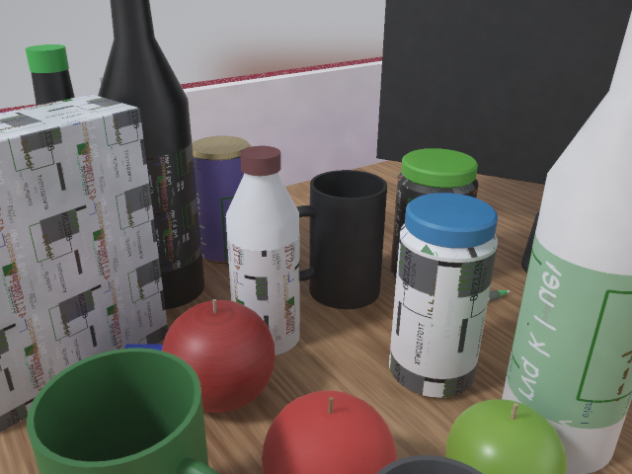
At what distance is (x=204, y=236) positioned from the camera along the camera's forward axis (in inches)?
24.00

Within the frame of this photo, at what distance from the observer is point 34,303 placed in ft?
1.309

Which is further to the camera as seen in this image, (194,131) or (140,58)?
(194,131)

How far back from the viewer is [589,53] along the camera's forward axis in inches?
22.44

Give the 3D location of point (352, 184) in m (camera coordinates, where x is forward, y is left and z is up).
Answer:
(0.564, -0.034, 0.050)

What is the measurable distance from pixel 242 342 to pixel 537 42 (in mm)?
417

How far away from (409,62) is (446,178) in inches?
7.27

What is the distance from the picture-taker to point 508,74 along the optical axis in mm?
608

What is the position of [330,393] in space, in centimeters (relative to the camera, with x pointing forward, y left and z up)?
(35.0, -0.8, -9.3)

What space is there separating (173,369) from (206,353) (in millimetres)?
79

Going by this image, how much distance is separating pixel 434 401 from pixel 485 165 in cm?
30.9

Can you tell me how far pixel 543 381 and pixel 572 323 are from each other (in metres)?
0.048

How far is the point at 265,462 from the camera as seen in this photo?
33.4 cm

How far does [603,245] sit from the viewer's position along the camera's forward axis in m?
0.315

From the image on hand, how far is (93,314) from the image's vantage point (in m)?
0.440

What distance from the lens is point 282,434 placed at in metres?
0.328

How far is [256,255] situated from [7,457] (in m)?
0.217

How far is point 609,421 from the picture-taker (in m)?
0.368

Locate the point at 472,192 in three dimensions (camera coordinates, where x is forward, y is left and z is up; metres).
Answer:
(0.537, -0.141, 0.041)
